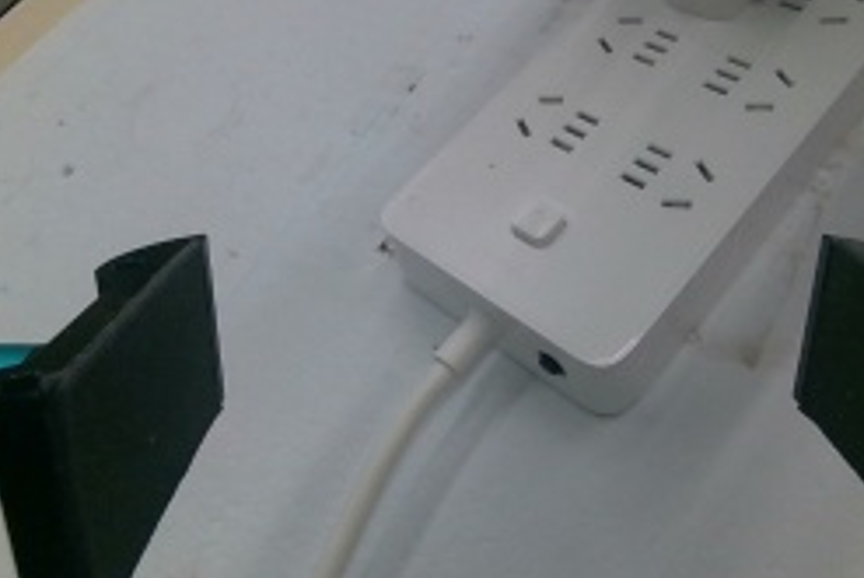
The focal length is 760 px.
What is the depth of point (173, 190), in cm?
29.9
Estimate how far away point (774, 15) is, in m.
0.238
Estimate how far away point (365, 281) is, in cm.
25.4
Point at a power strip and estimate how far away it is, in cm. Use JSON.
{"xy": [582, 222], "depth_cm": 21.1}
